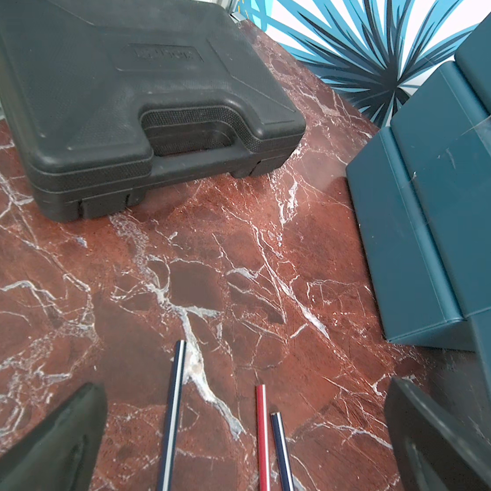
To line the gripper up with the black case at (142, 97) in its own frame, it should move 7.5 centimetres left and 6.9 centimetres up.
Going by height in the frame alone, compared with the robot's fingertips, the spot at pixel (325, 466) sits lower.
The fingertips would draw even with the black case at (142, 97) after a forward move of 16.8 centimetres.
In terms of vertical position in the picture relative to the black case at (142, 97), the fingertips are further down.
